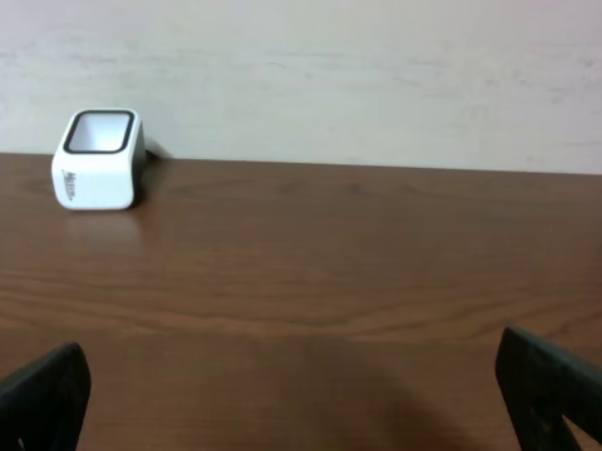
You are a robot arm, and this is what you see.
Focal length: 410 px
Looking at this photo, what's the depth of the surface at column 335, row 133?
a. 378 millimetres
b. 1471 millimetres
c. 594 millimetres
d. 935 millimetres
c. 594 millimetres

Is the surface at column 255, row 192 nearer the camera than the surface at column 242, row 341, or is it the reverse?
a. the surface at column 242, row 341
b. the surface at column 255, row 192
a. the surface at column 242, row 341

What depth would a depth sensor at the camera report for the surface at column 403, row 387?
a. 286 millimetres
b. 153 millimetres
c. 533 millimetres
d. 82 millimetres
a. 286 millimetres

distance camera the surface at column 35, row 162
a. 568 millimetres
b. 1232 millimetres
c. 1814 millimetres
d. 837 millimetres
a. 568 millimetres

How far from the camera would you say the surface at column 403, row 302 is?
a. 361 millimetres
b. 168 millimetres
a. 361 millimetres

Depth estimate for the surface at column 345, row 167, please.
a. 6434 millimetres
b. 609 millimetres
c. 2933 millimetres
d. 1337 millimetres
b. 609 millimetres

